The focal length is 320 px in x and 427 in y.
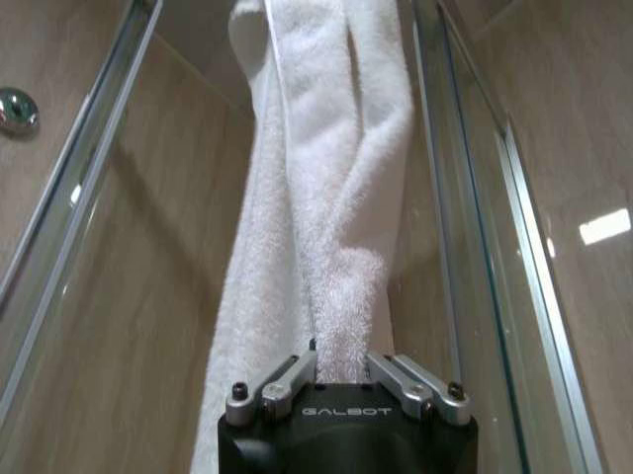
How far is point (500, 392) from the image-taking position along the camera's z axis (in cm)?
38.4

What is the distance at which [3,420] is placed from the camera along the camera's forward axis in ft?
1.107

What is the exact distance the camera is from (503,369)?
0.396 m

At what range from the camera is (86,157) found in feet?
1.624

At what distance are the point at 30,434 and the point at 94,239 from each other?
1.178 ft

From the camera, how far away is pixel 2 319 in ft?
1.312

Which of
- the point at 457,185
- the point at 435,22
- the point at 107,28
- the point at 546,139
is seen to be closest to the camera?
the point at 457,185

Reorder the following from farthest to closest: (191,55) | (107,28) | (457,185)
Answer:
(191,55)
(107,28)
(457,185)

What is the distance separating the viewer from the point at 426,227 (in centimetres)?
101.0

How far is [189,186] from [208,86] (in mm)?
366

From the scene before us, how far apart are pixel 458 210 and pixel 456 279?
9.8 cm

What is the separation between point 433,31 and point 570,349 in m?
0.570

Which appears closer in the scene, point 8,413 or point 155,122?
point 8,413

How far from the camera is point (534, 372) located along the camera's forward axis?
0.663 meters

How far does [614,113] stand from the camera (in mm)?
758

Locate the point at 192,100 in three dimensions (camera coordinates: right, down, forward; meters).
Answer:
(-0.482, -0.400, 1.209)

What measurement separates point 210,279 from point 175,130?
0.417 metres

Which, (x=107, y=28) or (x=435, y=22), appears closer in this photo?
(x=435, y=22)

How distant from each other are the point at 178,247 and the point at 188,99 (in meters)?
0.452

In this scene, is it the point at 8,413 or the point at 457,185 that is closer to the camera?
the point at 8,413

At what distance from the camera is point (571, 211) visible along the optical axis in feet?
2.469

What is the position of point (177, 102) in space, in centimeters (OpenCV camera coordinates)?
(-51.7, -37.8, 115.9)

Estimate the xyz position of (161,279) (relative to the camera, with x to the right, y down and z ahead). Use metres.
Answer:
(-0.475, 0.087, 0.958)
